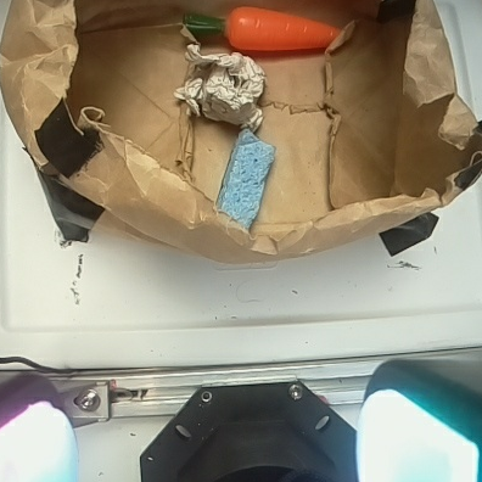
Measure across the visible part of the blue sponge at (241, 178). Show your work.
True size ≈ 2.9 cm
Opposite edges: (224, 173), (264, 185)
Size in the image = √((264 - 224)² + (185 - 173)²) = 42 px
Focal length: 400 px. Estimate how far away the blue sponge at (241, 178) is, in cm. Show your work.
Distance from the camera = focal length · true size / size in the image = 400 · 2.9 / 42 = 27.6 cm
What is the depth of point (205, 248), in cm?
18.3
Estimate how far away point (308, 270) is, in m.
0.287
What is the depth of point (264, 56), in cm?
30.4
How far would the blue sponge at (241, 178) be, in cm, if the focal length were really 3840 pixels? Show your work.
Distance from the camera = focal length · true size / size in the image = 3840 · 2.9 / 42 = 265.1 cm
